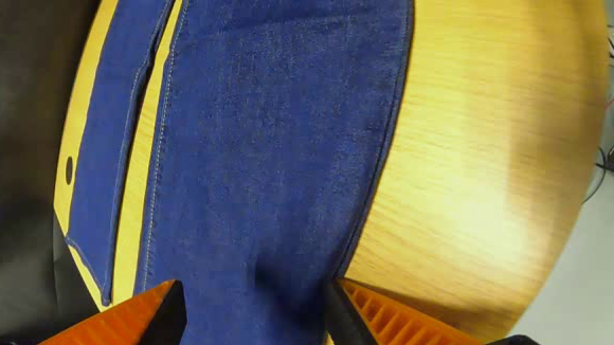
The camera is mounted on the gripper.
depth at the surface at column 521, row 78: 10.6 cm
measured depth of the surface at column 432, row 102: 12.9 cm
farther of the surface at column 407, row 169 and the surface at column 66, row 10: the surface at column 66, row 10
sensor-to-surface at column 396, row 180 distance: 13.8 cm
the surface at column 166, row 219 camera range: 24.3 cm
